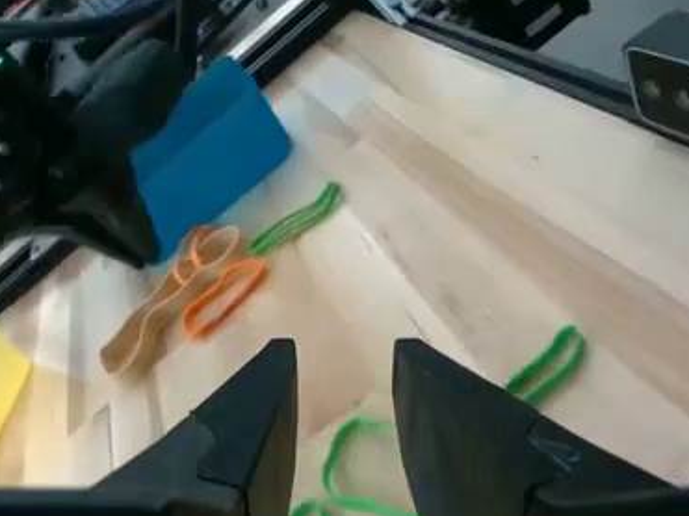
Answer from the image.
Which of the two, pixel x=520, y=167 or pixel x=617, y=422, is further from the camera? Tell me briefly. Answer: Pixel x=520, y=167.
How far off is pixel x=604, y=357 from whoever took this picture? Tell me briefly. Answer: Around 25.3 cm.
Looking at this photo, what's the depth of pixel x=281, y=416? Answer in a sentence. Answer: Pixel x=281, y=416 sits about 7.7 cm away.
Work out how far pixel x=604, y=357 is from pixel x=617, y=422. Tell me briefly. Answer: Roughly 2.9 cm.
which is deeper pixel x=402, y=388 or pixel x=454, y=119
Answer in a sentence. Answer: The farther one is pixel x=454, y=119.
